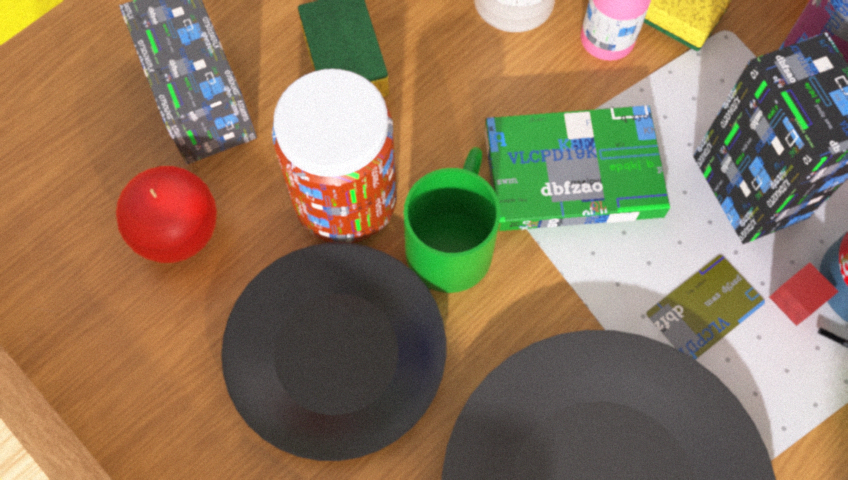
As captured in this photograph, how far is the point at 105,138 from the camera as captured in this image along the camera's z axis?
0.831 meters

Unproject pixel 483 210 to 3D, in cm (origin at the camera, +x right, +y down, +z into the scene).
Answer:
(4.8, -2.4, 76.2)

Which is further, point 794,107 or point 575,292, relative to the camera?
point 575,292

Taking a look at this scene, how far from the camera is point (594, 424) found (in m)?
0.734

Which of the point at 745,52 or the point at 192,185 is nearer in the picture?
the point at 192,185

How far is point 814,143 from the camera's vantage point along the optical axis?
2.145 feet

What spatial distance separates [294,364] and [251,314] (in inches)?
2.08

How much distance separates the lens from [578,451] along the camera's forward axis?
28.58 inches

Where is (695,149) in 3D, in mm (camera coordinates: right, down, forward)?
(238, -79, 826)

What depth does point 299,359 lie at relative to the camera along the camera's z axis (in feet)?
2.473

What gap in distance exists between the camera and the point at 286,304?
2.517 feet

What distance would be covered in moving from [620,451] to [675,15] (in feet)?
1.281

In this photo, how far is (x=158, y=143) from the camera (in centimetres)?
82.9

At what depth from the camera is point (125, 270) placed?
30.93 inches

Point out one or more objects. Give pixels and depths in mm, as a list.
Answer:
- plate [333, 351]: 756 mm
- card [705, 307]: 772 mm

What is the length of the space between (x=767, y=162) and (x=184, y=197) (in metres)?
0.446

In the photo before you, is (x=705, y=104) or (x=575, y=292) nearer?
(x=575, y=292)

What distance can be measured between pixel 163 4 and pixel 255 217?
7.65 inches
